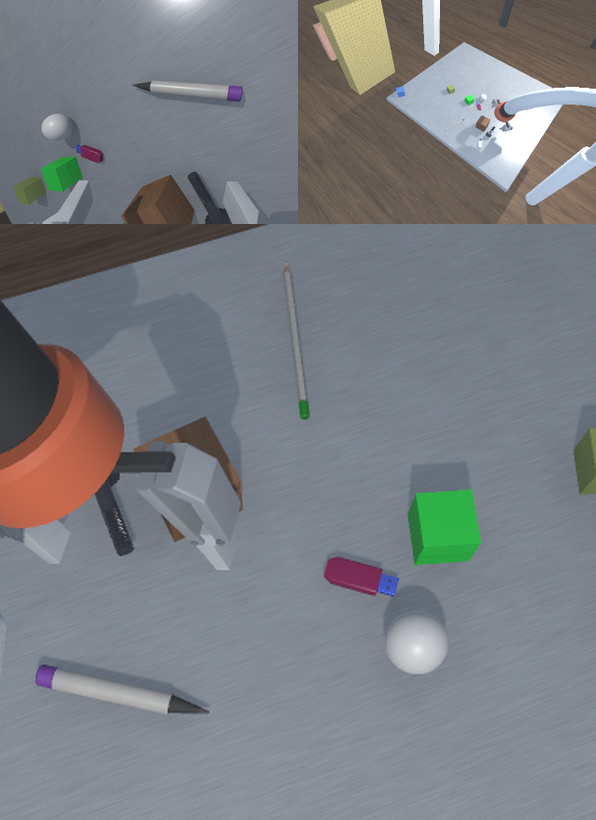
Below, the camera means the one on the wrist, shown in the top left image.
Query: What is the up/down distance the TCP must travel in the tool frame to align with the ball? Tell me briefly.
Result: Offset is 0.7cm up.
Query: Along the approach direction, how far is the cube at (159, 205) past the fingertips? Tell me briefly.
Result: The cube at (159, 205): 1.7cm.
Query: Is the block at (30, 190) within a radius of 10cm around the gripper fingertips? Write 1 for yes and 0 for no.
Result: 0
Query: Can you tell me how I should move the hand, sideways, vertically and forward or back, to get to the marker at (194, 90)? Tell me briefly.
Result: The fingertips need to go 3.4cm right, 7.0cm up and 5.3cm forward.
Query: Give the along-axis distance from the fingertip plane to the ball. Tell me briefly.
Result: Estimated 9.6cm.
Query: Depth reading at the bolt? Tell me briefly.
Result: 16.7cm.
